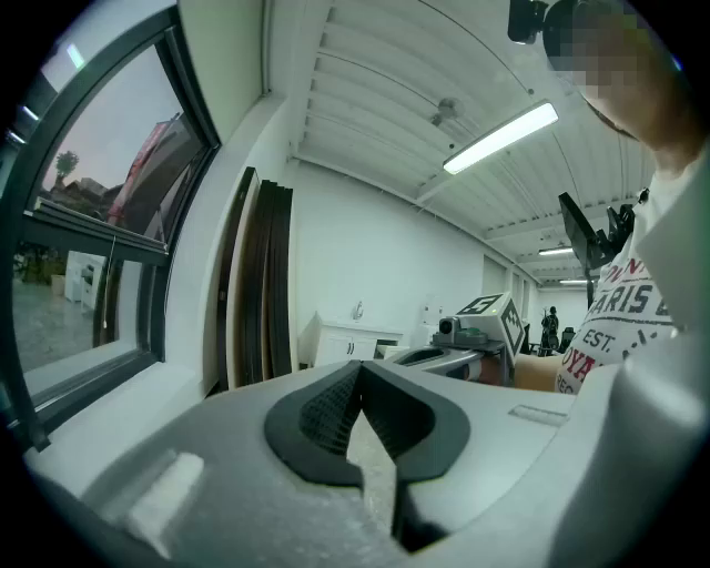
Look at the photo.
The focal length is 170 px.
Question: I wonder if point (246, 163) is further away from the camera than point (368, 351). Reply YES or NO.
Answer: NO

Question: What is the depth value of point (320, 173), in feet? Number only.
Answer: 6.8

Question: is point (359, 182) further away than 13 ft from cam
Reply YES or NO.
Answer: NO

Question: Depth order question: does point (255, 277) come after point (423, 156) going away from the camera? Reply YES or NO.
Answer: NO

